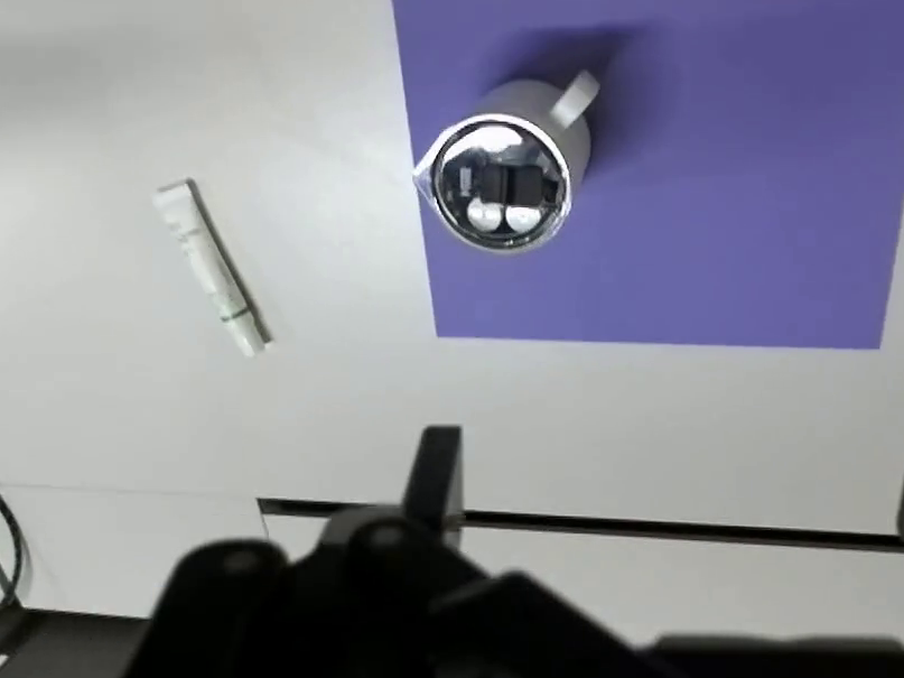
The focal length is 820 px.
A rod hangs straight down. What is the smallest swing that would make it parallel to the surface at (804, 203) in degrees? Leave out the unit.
88

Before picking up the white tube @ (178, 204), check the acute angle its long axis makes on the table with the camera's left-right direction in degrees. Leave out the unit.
65

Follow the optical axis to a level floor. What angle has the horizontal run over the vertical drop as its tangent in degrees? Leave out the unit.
32

